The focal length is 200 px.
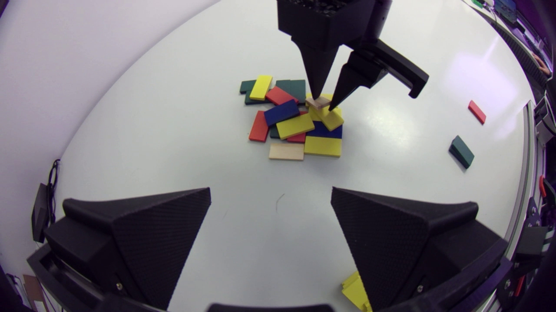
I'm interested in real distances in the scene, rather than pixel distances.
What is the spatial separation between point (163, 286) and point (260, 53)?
1.114ft

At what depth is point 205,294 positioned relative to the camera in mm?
173

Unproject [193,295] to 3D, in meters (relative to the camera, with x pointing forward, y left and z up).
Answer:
(0.173, 0.093, -0.189)

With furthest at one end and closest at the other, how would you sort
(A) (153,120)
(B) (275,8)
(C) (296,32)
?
(B) (275,8) → (A) (153,120) → (C) (296,32)

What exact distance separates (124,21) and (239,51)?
0.400 m

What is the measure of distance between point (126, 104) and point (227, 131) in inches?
11.89

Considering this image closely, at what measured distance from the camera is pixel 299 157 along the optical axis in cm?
22.0

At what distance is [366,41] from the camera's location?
0.133 metres

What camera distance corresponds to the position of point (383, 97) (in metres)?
0.234

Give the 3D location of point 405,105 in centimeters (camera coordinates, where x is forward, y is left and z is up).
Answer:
(22.1, -18.6, 4.9)

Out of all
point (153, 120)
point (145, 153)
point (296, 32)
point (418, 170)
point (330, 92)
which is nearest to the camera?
point (296, 32)

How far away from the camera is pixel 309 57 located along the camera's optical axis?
0.612 ft

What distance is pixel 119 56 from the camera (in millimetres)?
422

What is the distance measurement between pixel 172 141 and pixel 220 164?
9.8 centimetres

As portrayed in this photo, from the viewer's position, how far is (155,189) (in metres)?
0.248

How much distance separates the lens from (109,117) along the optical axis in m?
0.367

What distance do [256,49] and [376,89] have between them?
21.4cm

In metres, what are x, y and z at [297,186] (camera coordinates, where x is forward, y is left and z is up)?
(0.211, -0.030, -0.048)

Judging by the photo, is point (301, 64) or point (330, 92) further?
point (301, 64)

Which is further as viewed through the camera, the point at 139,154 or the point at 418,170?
the point at 139,154

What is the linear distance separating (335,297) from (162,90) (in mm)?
431

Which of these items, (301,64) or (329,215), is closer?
(329,215)

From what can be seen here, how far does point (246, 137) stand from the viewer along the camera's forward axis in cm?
25.1
